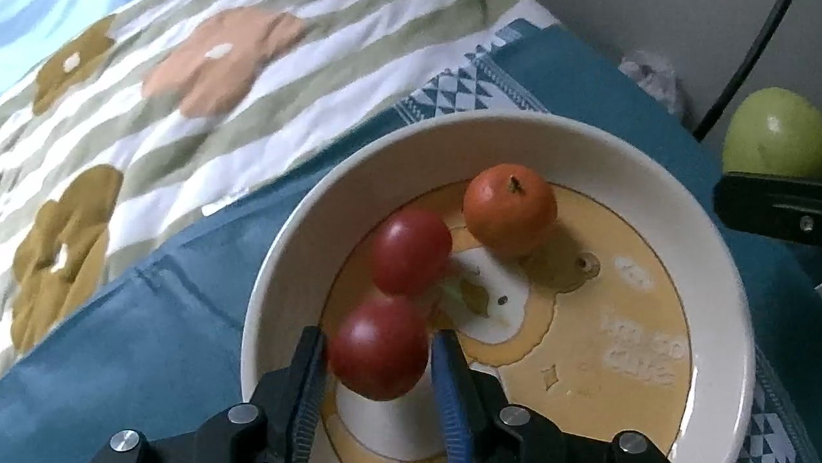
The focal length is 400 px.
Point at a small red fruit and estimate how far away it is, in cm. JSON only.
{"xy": [377, 347], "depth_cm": 10.2}
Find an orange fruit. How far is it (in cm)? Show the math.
Position in the image: (508, 209)
Edges: (477, 175), (544, 243)
Span in pixels = √((544 - 477)² + (243 - 175)²) = 95 px
Physical span ≈ 3.8 cm
Depth = focal length × physical span / span in pixels = 400 × 3.8 / 95 = 16.0 cm
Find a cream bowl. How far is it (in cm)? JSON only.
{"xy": [721, 308], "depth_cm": 12.2}
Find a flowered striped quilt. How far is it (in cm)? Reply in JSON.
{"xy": [186, 53], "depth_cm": 58.8}
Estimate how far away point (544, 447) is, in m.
0.066
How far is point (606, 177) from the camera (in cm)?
16.3
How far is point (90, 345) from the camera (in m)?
0.171
